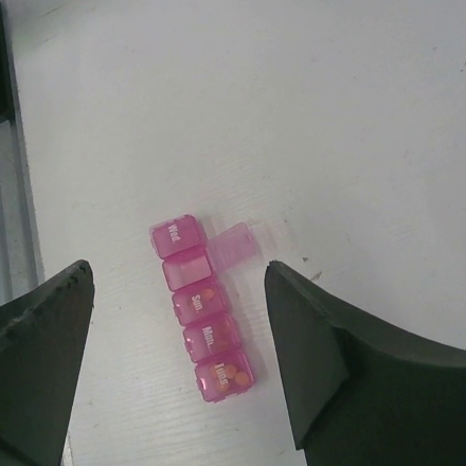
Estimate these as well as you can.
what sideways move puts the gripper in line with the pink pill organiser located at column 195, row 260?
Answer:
Right by 0.4 inches.
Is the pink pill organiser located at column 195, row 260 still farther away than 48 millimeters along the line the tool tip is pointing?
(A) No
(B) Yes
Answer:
B
